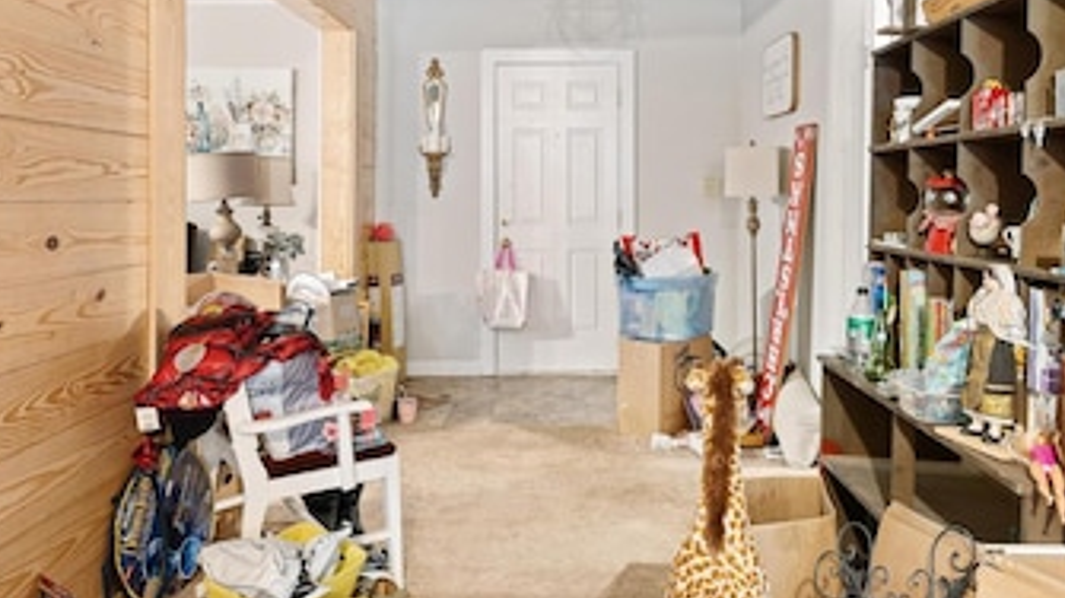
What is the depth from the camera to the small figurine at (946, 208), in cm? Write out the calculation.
Edges: (949, 172), (937, 254)
Actual size parallel to the image plane ~ 20.7 cm
Size in the image = sqrt((949 - 937)**2 + (254 - 172)**2) = 83 px
Focal length ~ 860 px
Depth = focal length * actual size / size in the image = 860 * 20.7 / 83 = 214.5 cm
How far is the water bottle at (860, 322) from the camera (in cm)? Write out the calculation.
Edges: (864, 285), (862, 368)
Actual size parallel to the image plane ~ 23.9 cm
Size in the image = sqrt((864 - 862)**2 + (368 - 285)**2) = 83 px
Depth = focal length * actual size / size in the image = 860 * 23.9 / 83 = 247.6 cm
